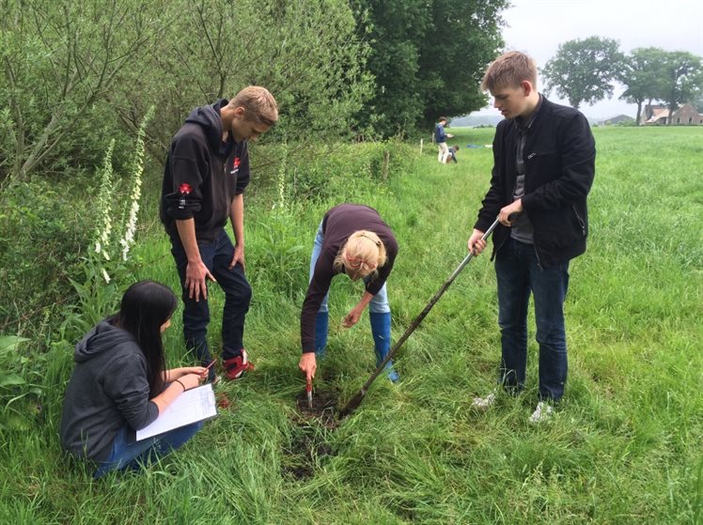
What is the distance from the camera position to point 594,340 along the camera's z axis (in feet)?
12.3

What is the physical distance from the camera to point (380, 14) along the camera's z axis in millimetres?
22109

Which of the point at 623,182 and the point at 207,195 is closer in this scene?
the point at 207,195

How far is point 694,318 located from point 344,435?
329cm

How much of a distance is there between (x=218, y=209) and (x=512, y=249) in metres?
1.78

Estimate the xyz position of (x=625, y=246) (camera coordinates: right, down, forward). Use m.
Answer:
(3.36, -0.20, 5.71)

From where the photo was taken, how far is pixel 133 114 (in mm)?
6602

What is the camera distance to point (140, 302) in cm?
215

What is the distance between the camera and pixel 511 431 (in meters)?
2.74

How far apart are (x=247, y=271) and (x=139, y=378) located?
2339mm

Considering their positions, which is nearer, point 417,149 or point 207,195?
point 207,195

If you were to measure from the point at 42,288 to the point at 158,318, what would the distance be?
1323mm

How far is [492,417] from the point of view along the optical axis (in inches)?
114

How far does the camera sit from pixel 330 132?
25.2 ft

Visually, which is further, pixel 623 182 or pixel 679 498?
pixel 623 182

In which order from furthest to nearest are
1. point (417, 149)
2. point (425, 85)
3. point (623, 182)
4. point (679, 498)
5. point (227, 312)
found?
point (425, 85)
point (417, 149)
point (623, 182)
point (227, 312)
point (679, 498)

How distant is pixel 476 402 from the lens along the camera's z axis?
119 inches

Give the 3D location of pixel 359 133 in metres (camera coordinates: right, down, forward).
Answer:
(0.16, -2.59, 9.38)

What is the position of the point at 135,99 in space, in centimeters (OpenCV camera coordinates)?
(-294, -223, 636)

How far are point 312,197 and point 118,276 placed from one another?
14.4ft

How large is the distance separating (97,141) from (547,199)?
5444 millimetres

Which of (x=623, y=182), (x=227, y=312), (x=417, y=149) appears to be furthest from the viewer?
(x=417, y=149)

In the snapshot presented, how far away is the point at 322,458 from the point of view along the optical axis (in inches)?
105
